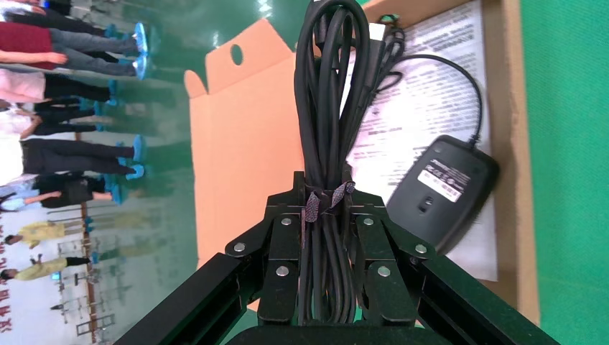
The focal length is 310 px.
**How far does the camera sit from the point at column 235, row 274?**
0.099 m.

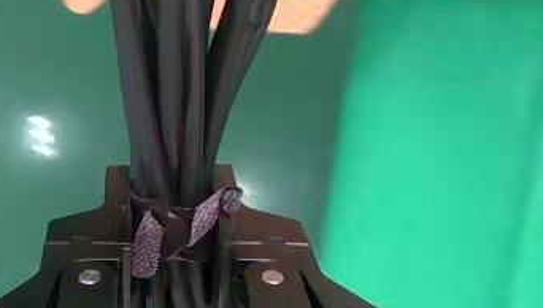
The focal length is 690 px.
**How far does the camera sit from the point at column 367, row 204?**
0.427 m.

